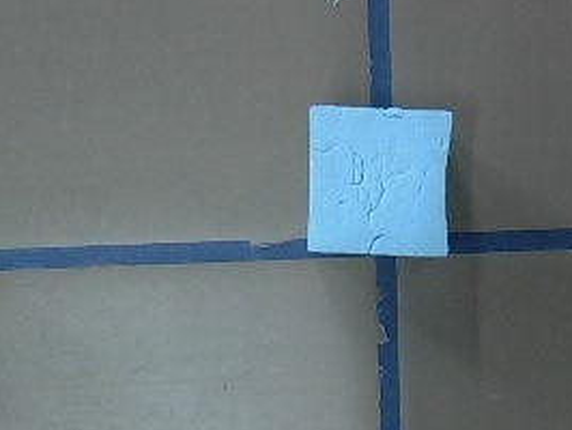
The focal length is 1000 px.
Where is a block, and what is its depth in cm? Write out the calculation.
Location: (377, 160)
Endpoints: (378, 254), (380, 110)
Span in pixels = √((380 - 378)² + (254 - 110)²) = 144 px
Real span ≈ 5.8 cm
Depth = focal length × real span / span in pixels = 1000 × 5.8 / 144 = 40.3 cm
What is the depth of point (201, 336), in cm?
47.3
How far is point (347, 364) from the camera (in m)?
0.474
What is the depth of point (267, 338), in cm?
47.3
